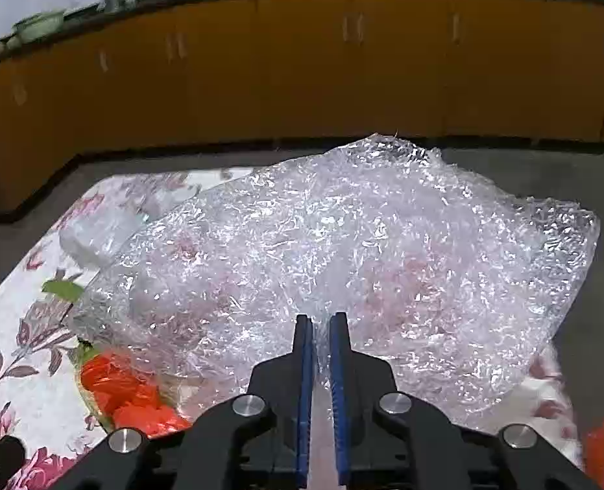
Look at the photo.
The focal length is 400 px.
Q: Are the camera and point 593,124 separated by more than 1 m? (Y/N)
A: Y
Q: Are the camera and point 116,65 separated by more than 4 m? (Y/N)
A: N
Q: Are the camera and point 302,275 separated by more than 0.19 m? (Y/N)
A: N
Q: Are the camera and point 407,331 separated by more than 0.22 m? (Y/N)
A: N
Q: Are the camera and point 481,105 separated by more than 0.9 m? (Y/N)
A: Y
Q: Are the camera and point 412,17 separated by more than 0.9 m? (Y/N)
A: Y
